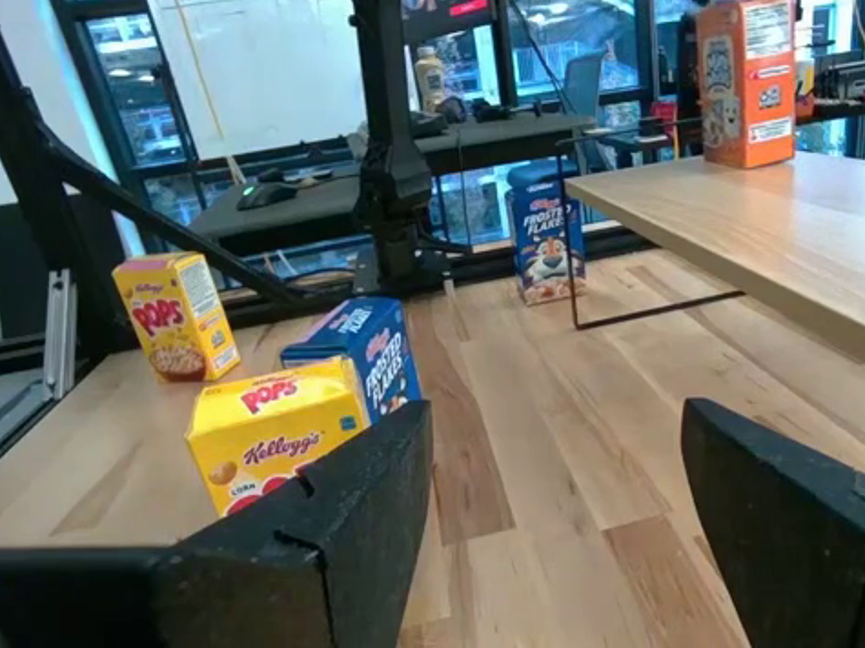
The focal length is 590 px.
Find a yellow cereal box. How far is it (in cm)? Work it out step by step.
Position in the image: (166, 290)
Edges: (138, 333), (219, 300)
Apparent span = √((219 − 138)² + (333 − 300)²) = 87 px
Real span ≈ 8.3 cm
Distance = focal length × real span / apparent span = 590 × 8.3 / 87 = 56.3 cm
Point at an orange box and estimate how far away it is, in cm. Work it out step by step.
Position in the image: (742, 26)
Edges: (700, 83), (794, 80)
Apparent span = √((794 − 700)² + (83 − 80)²) = 94 px
Real span ≈ 7.3 cm
Distance = focal length × real span / apparent span = 590 × 7.3 / 94 = 45.8 cm
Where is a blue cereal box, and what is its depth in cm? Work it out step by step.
Position in the image: (539, 222)
Edges: (539, 184), (555, 299)
Apparent span = √((555 − 539)² + (299 − 184)²) = 116 px
Real span ≈ 12.9 cm
Distance = focal length × real span / apparent span = 590 × 12.9 / 116 = 65.6 cm
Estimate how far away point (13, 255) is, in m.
1.987
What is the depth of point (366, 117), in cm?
67.0
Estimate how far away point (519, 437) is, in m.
0.427
